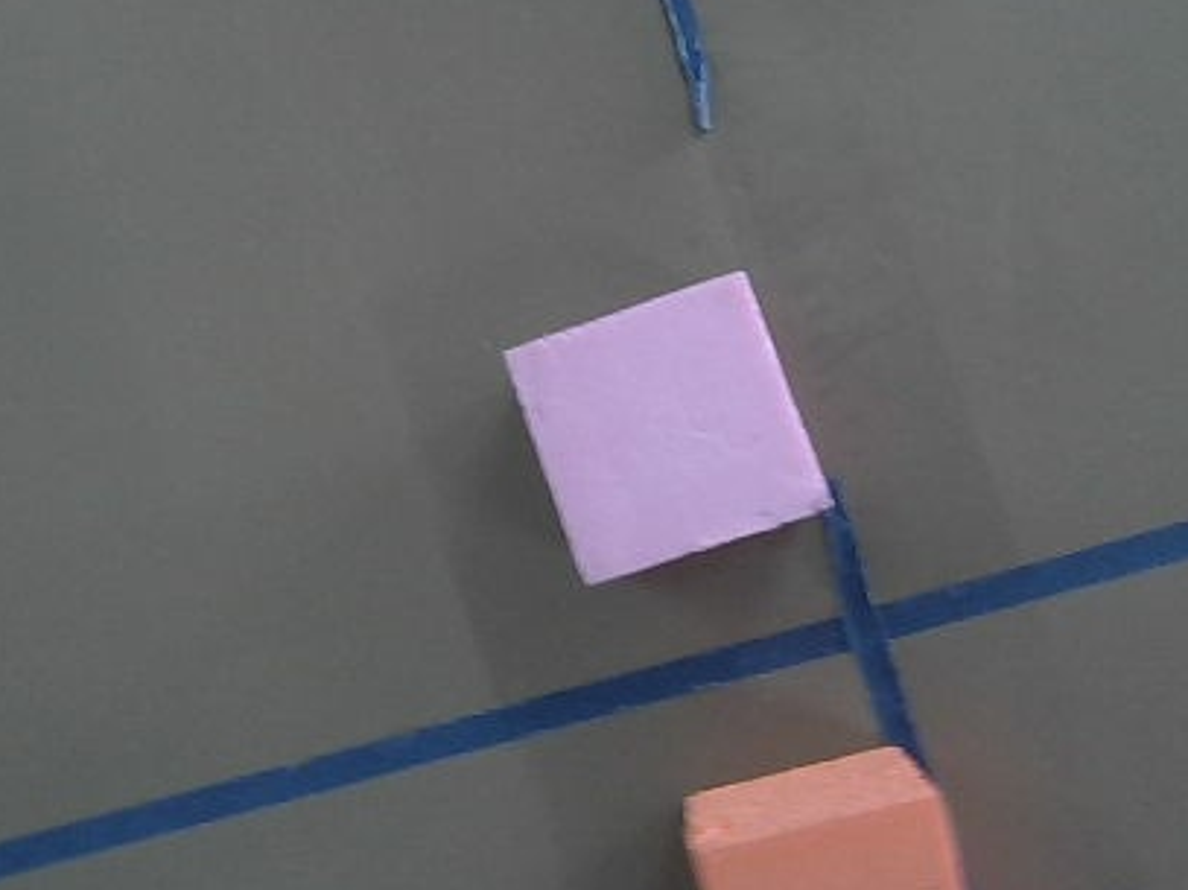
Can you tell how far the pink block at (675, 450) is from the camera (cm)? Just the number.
32.5

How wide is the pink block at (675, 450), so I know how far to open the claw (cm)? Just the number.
6.1

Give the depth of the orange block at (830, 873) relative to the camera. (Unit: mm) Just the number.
312

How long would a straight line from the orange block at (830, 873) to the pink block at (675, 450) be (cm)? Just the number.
10.3

